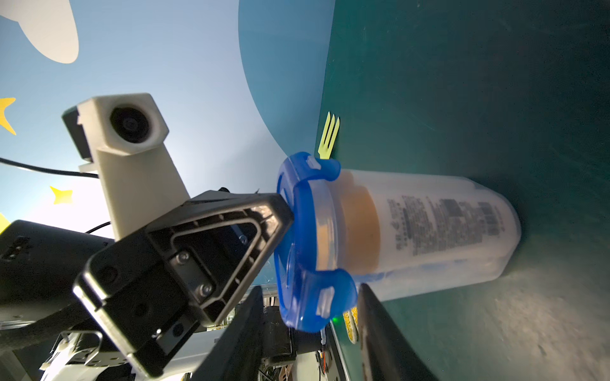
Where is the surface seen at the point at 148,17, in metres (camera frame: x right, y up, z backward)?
(-0.319, 0.302, -0.431)

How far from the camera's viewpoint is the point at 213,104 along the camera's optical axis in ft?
1.71

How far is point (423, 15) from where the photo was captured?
21.4 cm

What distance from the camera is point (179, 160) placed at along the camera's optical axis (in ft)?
1.84

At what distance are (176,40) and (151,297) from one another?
0.52 meters

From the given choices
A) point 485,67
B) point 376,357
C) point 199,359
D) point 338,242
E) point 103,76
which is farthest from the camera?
point 103,76

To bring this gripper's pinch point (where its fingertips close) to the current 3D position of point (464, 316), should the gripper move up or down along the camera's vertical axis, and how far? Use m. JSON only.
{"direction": "down", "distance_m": 0.050}

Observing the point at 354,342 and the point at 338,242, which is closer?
the point at 338,242

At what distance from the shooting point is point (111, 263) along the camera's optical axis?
0.343 feet

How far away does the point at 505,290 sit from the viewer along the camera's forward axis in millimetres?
141

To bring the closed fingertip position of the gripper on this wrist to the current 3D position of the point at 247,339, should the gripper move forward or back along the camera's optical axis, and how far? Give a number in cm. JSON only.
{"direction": "back", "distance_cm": 2.4}

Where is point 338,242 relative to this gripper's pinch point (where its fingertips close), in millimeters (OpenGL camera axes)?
(15, 22, -5)

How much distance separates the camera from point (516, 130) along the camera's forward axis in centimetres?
13.6

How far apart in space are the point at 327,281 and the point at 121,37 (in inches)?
23.64

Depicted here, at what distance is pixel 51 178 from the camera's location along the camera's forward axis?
50.8 cm

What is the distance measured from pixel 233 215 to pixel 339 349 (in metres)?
0.41

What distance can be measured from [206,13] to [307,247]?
0.54 metres

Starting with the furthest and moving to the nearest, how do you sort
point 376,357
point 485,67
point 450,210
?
point 485,67 > point 450,210 > point 376,357

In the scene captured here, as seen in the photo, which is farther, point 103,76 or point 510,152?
point 103,76

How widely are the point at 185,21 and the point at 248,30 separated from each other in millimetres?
128

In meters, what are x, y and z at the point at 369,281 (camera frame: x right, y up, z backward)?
(0.033, -0.050, -0.111)

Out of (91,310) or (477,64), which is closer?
(91,310)

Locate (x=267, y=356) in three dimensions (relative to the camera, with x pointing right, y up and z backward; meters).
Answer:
(-0.073, -0.314, -0.403)

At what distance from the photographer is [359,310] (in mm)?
91

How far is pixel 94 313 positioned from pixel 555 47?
27.2 centimetres

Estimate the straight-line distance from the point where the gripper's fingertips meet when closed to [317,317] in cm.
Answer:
1.0

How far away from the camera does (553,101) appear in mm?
119
